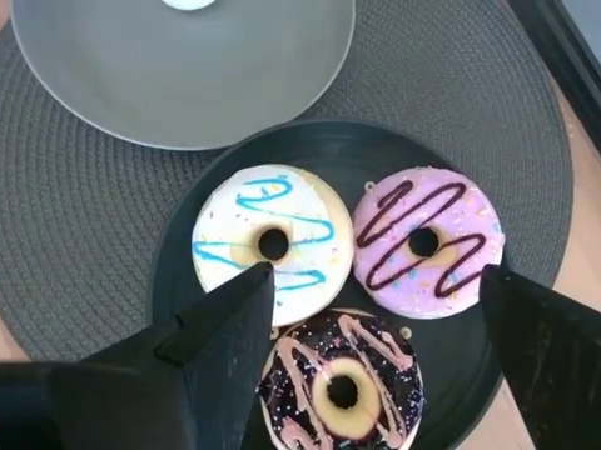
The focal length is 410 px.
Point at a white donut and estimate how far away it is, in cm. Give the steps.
Location: (273, 244)
Edge pixels: (205, 205), (346, 277)
Span in the image = sqrt((346 - 205)^2 + (277 - 205)^2) = 158 px
True span: about 8.0 cm
Depth = focal length * true span / span in the image = 410 * 8.0 / 158 = 20.8 cm
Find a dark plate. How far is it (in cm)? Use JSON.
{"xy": [179, 250], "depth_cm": 21.5}
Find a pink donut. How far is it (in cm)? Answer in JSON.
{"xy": [427, 244], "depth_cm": 22.2}
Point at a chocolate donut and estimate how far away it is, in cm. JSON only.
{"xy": [342, 381], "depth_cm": 20.1}
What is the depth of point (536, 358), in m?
0.079
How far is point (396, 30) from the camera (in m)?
0.276
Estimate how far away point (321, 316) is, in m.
0.205
